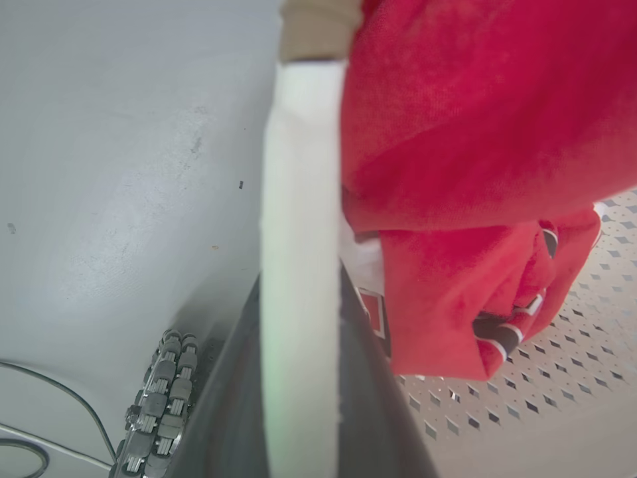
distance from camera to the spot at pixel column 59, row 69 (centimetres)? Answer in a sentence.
The distance between the lens and the spot at pixel column 59, row 69 is 33.0 centimetres.
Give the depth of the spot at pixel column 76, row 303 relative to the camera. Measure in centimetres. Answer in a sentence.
The camera is separated from the spot at pixel column 76, row 303 by 42.1 centimetres.
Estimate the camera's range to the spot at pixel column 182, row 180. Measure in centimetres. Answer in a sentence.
Relative to the camera, the spot at pixel column 182, row 180 sits at a depth of 39.6 centimetres.
